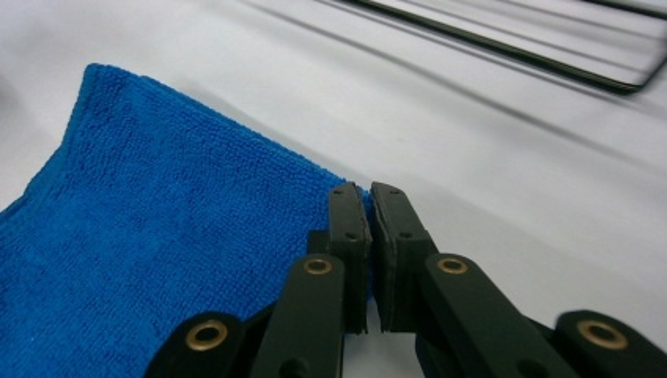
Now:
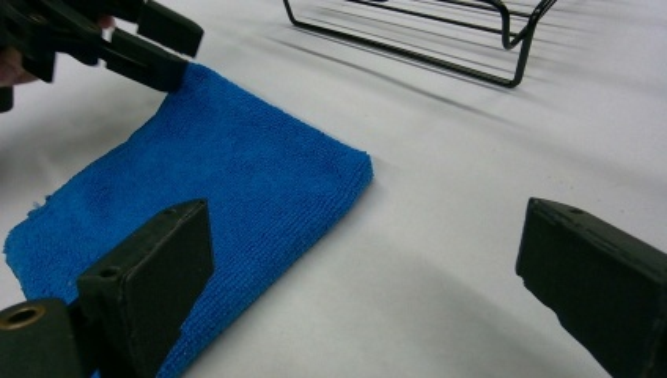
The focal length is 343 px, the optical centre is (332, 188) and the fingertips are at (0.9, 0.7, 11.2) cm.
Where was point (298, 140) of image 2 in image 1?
[286, 191]
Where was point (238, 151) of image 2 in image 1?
[197, 206]
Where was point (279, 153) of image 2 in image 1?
[261, 209]
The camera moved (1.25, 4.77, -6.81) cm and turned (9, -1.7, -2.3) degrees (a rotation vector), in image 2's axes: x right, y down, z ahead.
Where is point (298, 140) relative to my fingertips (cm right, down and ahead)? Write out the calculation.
Same point in image 1: (286, 191)
Lens distortion: small
Corrected for the turn = (286, 191) rotated by (-9, 1.7, 2.3) degrees = (295, 244)
Parallax in y = 244 - 140 = 104 px
Pixels from centre = 244 - 188 = 56 px
Depth = (focal length × move down - pixels from centre × move ahead) / parallax = (343 × 4.77 - 56 × (-6.81)) / 104 = (1636.11 - (-381.36)) / 104 = 2017.47 / 104 = 19.4 cm
Right of the camera = (x - centre x) × depth / focal length = (298 - 332) × 19.4 / 343 = -1.9 cm
Down from the camera = (y - centre y) × depth / focal length = (140 - 188) × 19.4 / 343 = -2.7 cm
Offset = (right, down, depth) - fingertips = (-1.9, -2.7, 19.4) - (0.9, 0.7, 11.2) = (-2.8, -3.4, 8.2) cm
Between the fingers? no
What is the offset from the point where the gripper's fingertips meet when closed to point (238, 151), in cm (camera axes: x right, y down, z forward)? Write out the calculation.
Same point in image 1: (197, 206)
Lens distortion: small
Corrected for the turn = (197, 206) rotated by (-9, 1.7, 2.3) degrees = (204, 255)
Parallax in y = 255 - 151 = 104 px
Pixels from centre = 255 - 188 = 67 px
Depth = (focal length × move down - pixels from centre × move ahead) / parallax = (343 × 4.77 - 67 × (-6.81)) / 104 = (1636.11 - (-456.27)) / 104 = 2092.38 / 104 = 20.1 cm
Right of the camera = (x - centre x) × depth / focal length = (238 - 332) × 20.1 / 343 = -5.5 cm
Down from the camera = (y - centre y) × depth / focal length = (151 - 188) × 20.1 / 343 = -2.2 cm
Offset = (right, down, depth) - fingertips = (-5.5, -2.2, 20.1) - (0.9, 0.7, 11.2) = (-6.4, -2.9, 8.9) cm
Between the fingers? no
